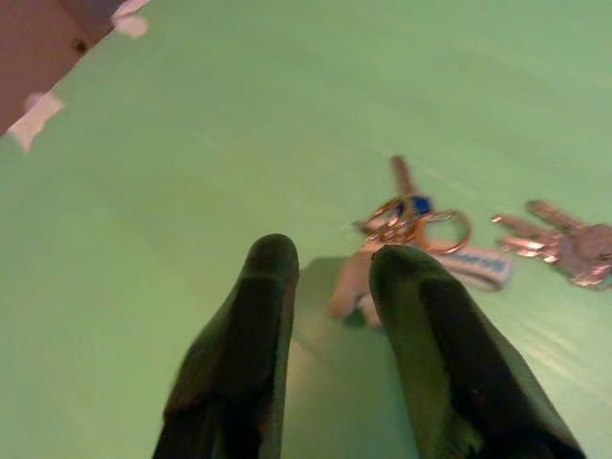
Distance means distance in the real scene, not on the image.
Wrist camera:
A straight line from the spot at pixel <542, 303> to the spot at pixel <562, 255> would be 0.020 m long.
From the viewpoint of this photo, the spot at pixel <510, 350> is 0.065 m away.
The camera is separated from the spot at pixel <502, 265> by 0.144 m.
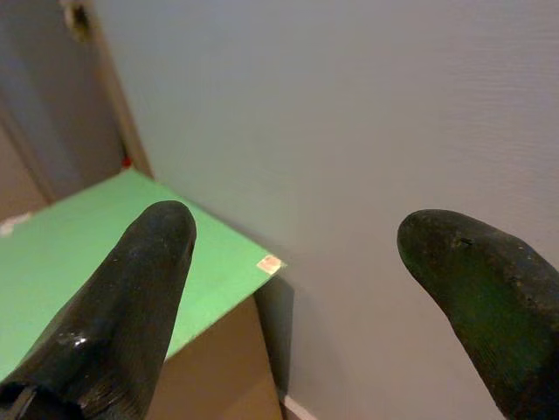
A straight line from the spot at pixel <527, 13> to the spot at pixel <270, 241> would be 0.395 m long.
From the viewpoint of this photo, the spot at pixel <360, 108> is 0.324 m away.
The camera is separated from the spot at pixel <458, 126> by 0.271 m.
